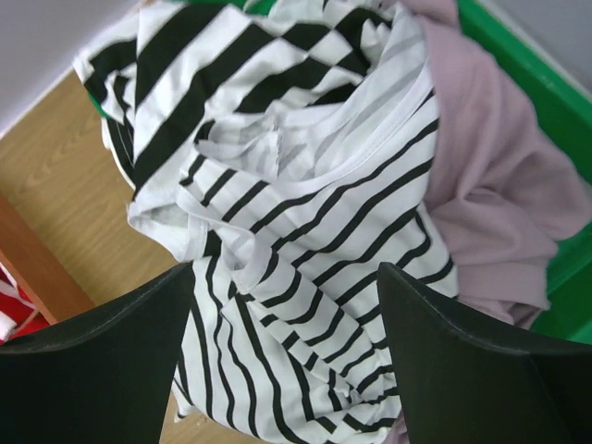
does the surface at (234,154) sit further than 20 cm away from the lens Yep
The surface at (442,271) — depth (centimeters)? 19.9 cm
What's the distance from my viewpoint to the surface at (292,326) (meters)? 0.208 m
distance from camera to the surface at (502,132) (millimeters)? 214 mm
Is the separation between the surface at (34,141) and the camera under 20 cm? Nope
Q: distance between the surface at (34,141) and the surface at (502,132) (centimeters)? 42.3 cm
